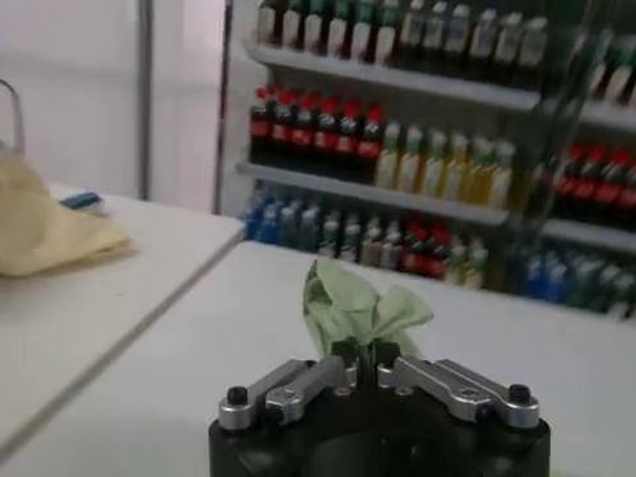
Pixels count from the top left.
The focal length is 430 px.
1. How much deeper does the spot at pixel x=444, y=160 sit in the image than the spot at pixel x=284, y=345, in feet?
Around 3.1 feet, I think.
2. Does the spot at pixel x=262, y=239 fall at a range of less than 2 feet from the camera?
Nope
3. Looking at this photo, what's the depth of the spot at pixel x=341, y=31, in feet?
I'd estimate 4.2 feet.
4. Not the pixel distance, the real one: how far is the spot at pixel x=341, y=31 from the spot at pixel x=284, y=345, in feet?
About 3.7 feet, straight-line.
